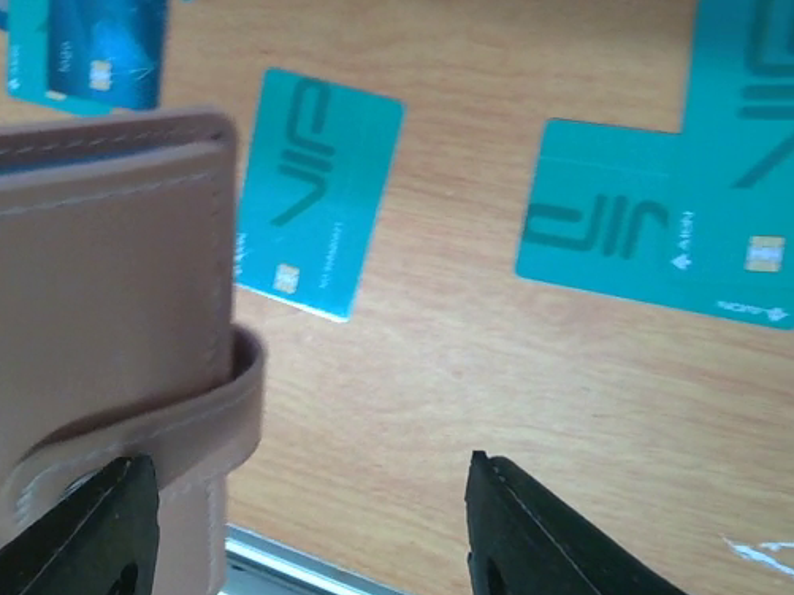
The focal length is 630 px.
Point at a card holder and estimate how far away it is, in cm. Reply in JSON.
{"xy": [18, 329], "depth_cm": 8.1}
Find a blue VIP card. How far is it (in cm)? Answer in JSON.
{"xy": [324, 138], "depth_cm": 22.5}
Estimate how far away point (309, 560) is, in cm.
28.4
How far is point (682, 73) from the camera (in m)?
0.182
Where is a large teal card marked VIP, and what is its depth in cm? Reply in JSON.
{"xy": [747, 161], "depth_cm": 18.2}
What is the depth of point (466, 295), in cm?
22.2
